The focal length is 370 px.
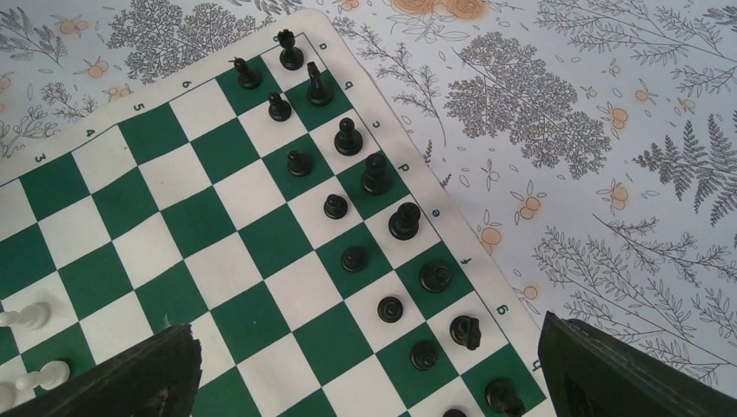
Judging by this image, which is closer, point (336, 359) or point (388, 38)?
point (336, 359)

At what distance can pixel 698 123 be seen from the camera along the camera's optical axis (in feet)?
0.869

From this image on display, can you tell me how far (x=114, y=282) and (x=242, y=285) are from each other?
82mm

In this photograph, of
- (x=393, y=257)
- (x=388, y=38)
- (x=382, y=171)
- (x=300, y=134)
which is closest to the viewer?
(x=382, y=171)

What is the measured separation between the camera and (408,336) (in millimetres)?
228

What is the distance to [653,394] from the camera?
62mm

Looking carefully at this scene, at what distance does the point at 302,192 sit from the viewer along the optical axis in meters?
0.250

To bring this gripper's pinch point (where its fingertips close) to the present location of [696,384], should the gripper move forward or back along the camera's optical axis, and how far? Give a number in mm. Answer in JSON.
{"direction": "back", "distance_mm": 34}

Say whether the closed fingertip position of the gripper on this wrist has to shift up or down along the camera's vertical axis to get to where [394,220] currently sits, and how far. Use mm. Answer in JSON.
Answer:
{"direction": "up", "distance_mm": 29}

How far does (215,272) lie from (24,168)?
0.157m

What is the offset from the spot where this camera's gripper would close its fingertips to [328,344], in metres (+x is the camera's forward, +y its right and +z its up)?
(0.132, -0.027, -0.047)

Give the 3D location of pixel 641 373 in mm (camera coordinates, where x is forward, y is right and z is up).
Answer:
(65, 48, -29)

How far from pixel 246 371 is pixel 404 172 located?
0.525 feet

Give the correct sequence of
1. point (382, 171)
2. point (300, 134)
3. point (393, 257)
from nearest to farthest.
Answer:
point (382, 171)
point (393, 257)
point (300, 134)

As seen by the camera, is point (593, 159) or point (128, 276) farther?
point (593, 159)

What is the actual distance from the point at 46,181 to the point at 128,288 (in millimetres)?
99

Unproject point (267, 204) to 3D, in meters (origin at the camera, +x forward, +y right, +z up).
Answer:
(0.248, -0.068, 0.005)

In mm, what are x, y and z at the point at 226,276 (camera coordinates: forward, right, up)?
(237, -91, -41)

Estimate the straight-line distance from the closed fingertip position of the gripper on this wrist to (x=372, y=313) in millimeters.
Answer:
139

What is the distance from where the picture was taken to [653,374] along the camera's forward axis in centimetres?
6.4

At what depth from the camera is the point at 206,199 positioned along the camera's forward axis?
249 mm

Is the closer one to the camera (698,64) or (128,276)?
(128,276)

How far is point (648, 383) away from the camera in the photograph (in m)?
0.063

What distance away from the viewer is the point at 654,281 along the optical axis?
238 mm

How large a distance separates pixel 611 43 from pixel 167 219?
34.7 centimetres

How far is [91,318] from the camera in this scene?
23.1 cm

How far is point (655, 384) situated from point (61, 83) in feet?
1.208
